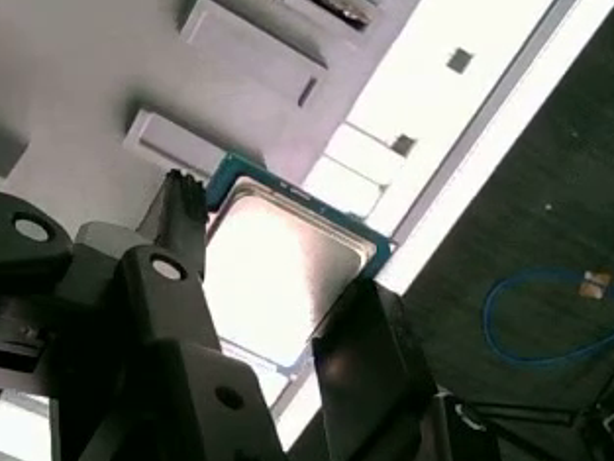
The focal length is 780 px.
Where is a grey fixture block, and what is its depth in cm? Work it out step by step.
Position in the image: (240, 46)
Endpoints: (189, 16), (313, 88)
Apparent span = √((313 − 189)² + (88 − 16)²) = 143 px
Physical span ≈ 5.5 cm
Depth = focal length × physical span ÷ apparent span = 780 × 5.5 ÷ 143 = 30.0 cm
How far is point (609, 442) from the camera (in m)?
1.24
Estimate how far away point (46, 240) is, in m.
0.11
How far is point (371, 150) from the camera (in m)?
0.33
